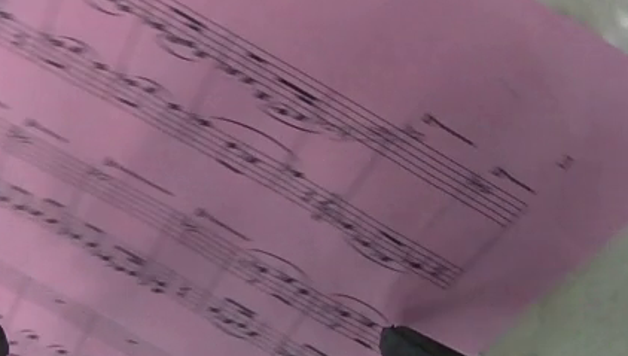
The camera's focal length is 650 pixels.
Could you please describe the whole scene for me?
A pink sheet of printed music lies at an angle and fills most of the view. Rows of staves with notes slope down across it, and a pale surface shows at the right-hand corners. Dark tips, probably the gripper's, poke in at the bottom and left edges.

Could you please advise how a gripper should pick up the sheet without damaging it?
Gently, by an edge, without creasing it.

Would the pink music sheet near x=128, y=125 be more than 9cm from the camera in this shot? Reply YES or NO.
YES.

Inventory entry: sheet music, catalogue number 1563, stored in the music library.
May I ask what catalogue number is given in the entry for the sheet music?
Catalogue number 1563

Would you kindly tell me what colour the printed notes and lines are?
The printed notes and lines are dark, close to black.

